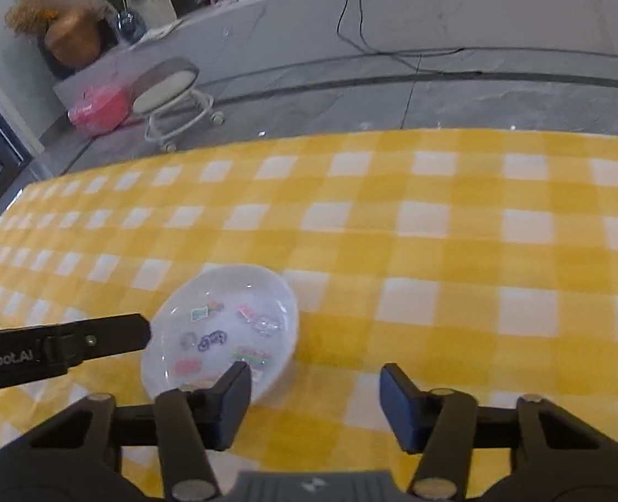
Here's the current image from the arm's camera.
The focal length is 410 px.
Q: How far is the wheeled stool at (167,89) from me, looking through this camera?
A: 124.2cm
Q: How far is the point at (7,344) from me, looking through this camera?
A: 12.6cm
Q: How far is the point at (228,20) from me, looking through this camera?
A: 136.3cm
